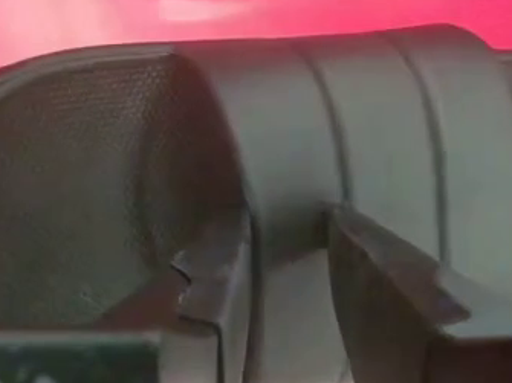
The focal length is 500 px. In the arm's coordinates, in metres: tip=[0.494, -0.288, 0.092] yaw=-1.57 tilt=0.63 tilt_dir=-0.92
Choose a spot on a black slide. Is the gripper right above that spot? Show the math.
Black slide: pixel (208, 157)
Spot straight below the gripper: (287, 240)
Offset right in the picture ~ -0.013 m
Offset up in the picture ~ 0.018 m
Picture right, in the arm's axes = (cos(yaw), sin(yaw)) = (cos(-1.57), sin(-1.57)) = (0.001, -1.000)
Picture up, in the arm's axes = (-sin(yaw), cos(yaw)) = (1.000, 0.001)
Move = offset right * picture right + offset up * picture up = -0.013 * (0.001, -1.000) + 0.018 * (1.000, 0.001) = (0.018, 0.013) m
New position = tip + move = (0.494, -0.288) + (0.018, 0.013) = (0.512, -0.275) m
Distance to move = sqrt(0.018**2 + 0.013**2) = 0.022 m
Lined up (within 0.02 m)? 0.022 >= 0.02, so no
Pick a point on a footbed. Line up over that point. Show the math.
Footbed: pixel (57, 188)
Spot straight below the gripper: (287, 240)
Offset right in the picture ~ -0.041 m
Offset up in the picture ~ 0.010 m
Picture right, in the arm's axes = (cos(yaw), sin(yaw)) = (cos(-1.57), sin(-1.57)) = (0.001, -1.000)
Picture up, in the arm's axes = (-sin(yaw), cos(yaw)) = (1.000, 0.001)
Move = offset right * picture right + offset up * picture up = -0.041 * (0.001, -1.000) + 0.010 * (1.000, 0.001) = (0.010, 0.041) m
New position = tip + move = (0.494, -0.288) + (0.010, 0.041) = (0.504, -0.247) m
Distance to move = sqrt(0.010**2 + 0.041**2) = 0.042 m
Lined up before moving (within 0.02 m)? 0.042 >= 0.02, so no
